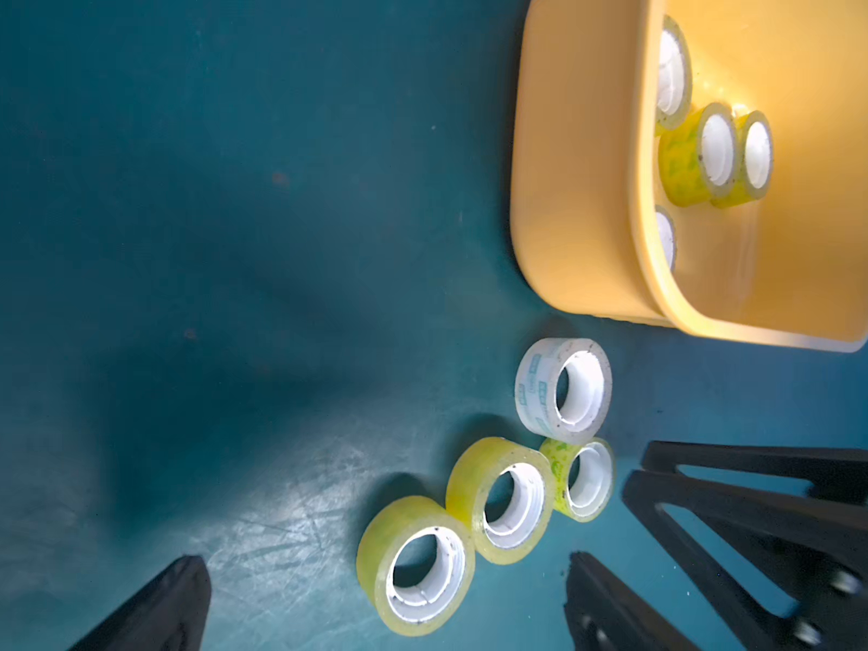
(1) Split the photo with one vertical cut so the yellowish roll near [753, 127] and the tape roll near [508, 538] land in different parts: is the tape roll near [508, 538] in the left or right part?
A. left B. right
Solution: A
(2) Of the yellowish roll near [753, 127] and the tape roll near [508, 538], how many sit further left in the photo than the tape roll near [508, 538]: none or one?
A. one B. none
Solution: B
